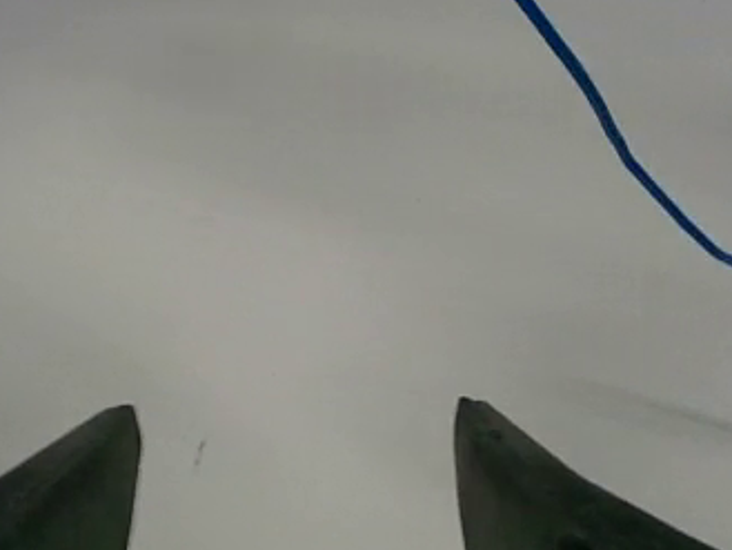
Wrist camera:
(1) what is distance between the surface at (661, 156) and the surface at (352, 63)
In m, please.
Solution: 0.15
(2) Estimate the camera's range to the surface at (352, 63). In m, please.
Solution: 0.41
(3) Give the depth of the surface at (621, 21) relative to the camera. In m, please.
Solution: 0.35
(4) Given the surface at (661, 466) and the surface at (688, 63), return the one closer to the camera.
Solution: surface at (661, 466)
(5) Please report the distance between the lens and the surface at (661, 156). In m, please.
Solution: 0.32
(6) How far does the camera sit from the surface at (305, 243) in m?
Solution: 0.38
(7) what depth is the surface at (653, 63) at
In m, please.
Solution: 0.34
